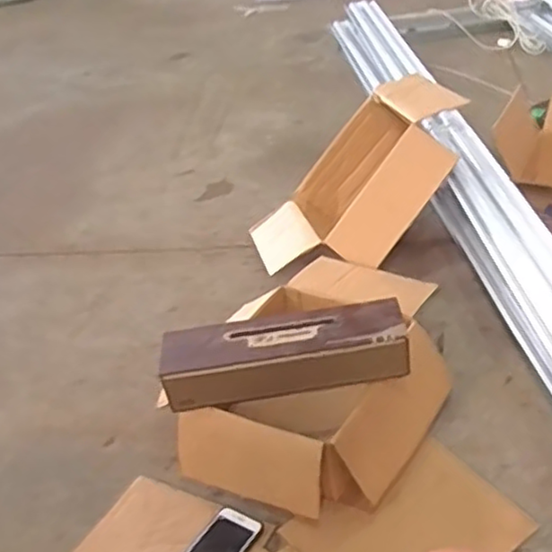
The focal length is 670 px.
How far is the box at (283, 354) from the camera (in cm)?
103.6
